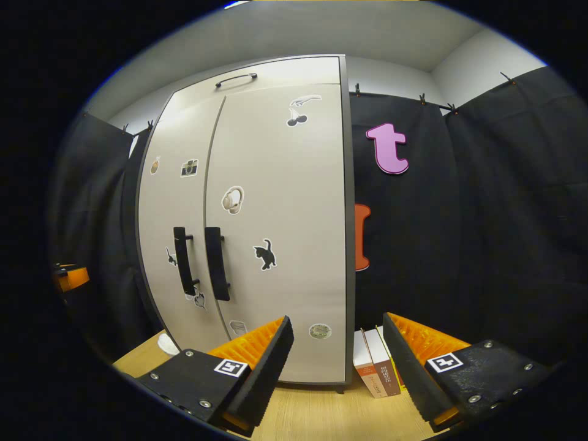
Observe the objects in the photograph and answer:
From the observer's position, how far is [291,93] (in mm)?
324

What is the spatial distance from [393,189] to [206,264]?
711 millimetres

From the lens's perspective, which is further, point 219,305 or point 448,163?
point 448,163

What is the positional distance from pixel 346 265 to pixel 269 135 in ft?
0.96

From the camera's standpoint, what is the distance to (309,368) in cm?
31.9

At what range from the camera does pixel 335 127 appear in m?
0.31

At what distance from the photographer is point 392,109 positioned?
0.69 metres

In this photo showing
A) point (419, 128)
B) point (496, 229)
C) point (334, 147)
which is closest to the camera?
point (334, 147)

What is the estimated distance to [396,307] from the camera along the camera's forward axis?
27.45 inches

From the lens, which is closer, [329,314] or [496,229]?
[329,314]

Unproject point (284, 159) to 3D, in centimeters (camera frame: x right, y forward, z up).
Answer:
(-1.9, 31.9, 11.7)

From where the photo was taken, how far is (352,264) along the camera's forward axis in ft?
0.99

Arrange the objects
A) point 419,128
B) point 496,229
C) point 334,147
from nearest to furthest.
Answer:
point 334,147 → point 496,229 → point 419,128

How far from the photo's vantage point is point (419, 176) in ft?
2.22

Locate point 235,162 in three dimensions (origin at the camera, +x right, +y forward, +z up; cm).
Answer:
(-11.0, 33.2, 11.9)

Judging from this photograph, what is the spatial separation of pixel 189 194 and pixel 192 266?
158 mm

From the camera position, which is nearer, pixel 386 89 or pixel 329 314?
pixel 329 314

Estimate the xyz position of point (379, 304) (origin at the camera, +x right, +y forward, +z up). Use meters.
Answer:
(0.354, 0.714, -0.418)

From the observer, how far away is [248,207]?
1.070 feet

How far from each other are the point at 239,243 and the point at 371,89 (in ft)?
3.87

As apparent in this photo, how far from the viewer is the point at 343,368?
30.7 cm

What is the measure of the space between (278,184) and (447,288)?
901 mm

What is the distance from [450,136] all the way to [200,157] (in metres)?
1.06
